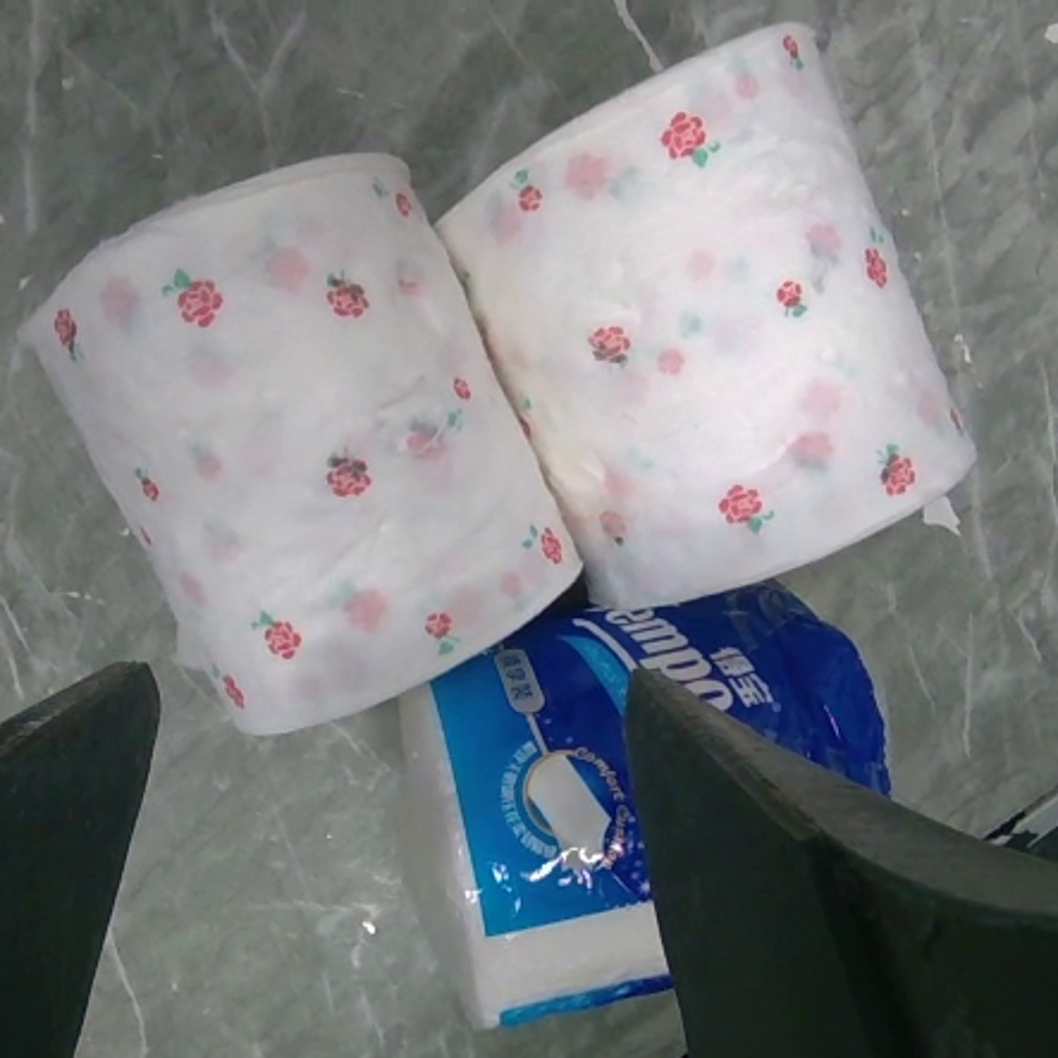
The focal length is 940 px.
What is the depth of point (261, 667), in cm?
21.6
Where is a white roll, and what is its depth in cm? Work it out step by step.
Location: (691, 297)
Edges: (613, 101), (804, 562)
Span in pixels = √((804 − 613)² + (562 − 101)²) = 499 px
True span ≈ 11.2 cm
Depth = focal length × true span ÷ span in pixels = 940 × 11.2 ÷ 499 = 21.1 cm
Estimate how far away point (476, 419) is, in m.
0.220
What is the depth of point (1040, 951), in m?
0.050
